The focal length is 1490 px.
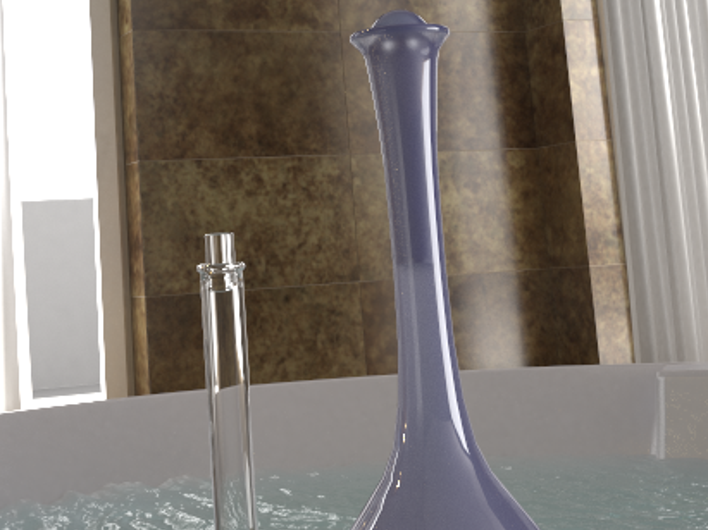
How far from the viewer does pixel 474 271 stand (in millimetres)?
4455

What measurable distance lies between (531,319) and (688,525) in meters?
2.68

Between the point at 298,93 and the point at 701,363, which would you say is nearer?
the point at 701,363

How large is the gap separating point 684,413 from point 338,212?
6.31 feet

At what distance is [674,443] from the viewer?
97.0 inches

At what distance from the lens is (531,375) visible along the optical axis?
2.68 m

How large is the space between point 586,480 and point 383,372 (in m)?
2.05

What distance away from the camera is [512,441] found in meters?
2.62

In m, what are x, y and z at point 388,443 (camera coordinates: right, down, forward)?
(0.05, 0.29, 2.64)

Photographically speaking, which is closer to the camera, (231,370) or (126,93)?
(231,370)

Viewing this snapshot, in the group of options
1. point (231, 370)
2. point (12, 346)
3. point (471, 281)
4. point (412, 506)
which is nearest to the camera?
point (412, 506)

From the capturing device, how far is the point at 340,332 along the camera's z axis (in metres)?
4.25

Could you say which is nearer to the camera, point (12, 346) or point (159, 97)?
point (12, 346)

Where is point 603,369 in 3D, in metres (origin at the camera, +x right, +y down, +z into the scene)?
(0.42, 0.17, 2.64)

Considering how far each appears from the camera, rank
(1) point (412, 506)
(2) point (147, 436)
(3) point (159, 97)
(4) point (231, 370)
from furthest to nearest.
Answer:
(3) point (159, 97) → (2) point (147, 436) → (4) point (231, 370) → (1) point (412, 506)

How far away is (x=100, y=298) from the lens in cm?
406

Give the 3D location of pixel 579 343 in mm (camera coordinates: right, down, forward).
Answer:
(644, 211, 4469)

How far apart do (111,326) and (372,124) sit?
0.94m

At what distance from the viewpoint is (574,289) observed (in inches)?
176

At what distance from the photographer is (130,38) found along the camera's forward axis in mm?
4017

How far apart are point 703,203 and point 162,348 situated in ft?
4.73

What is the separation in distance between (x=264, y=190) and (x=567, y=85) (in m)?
0.96

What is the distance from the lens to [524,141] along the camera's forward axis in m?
4.55
